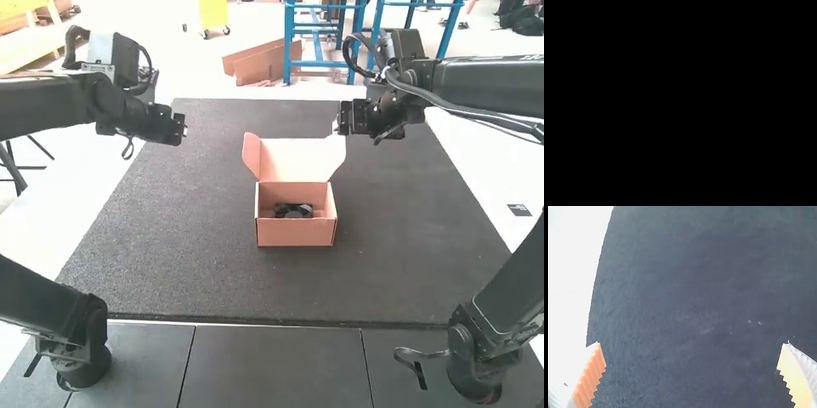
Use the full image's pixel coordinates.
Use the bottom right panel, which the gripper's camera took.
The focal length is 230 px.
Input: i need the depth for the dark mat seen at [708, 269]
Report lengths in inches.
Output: 16.6
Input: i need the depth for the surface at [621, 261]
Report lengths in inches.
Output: 18.0
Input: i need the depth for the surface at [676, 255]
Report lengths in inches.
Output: 17.5
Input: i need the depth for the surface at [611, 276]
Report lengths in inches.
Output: 17.4
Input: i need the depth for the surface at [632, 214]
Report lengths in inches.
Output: 21.0
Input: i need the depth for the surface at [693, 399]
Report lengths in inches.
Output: 12.6
